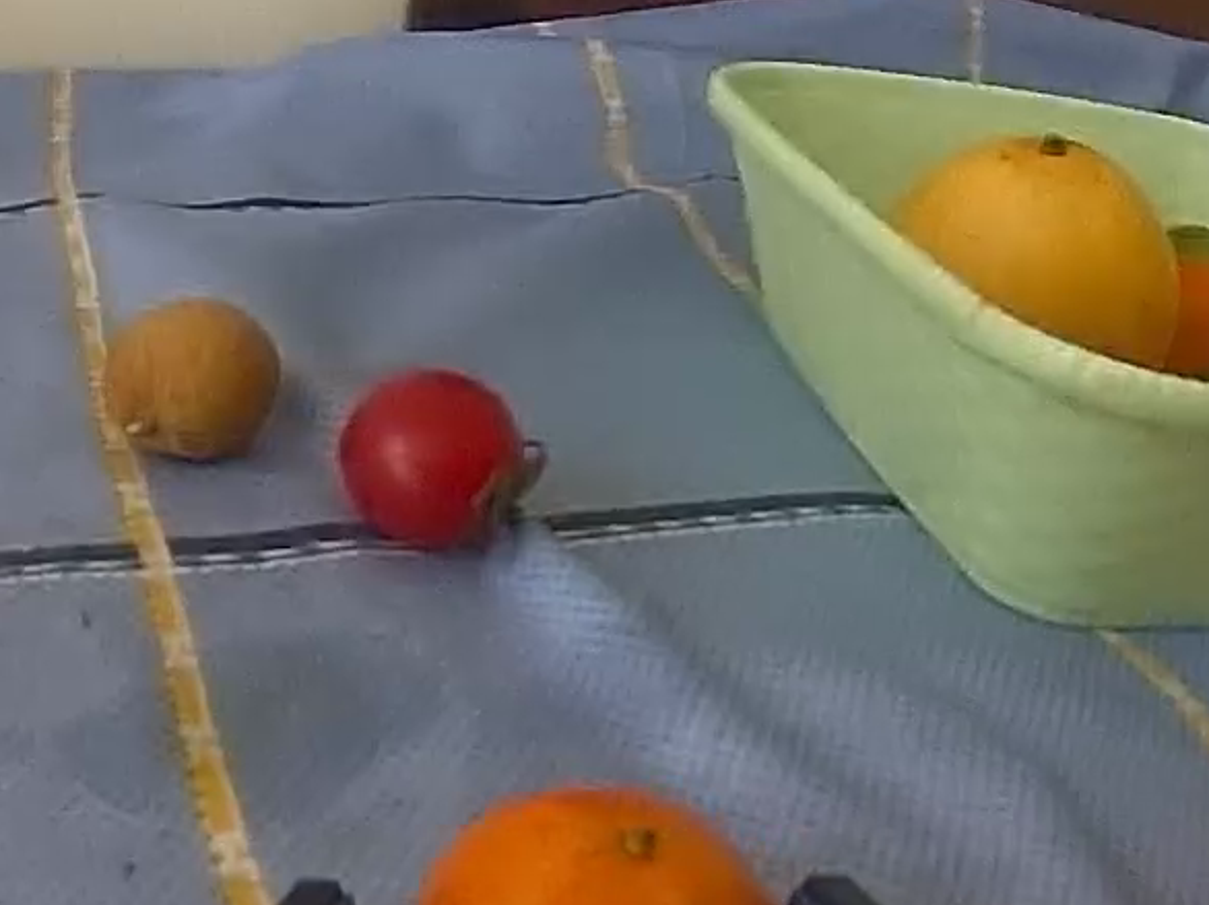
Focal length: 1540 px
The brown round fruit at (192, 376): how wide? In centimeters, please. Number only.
3.0

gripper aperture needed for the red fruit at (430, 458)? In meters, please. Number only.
0.030

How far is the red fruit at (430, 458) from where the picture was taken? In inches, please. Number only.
9.0

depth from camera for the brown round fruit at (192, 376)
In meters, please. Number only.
0.243

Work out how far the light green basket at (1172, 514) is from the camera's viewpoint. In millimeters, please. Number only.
227

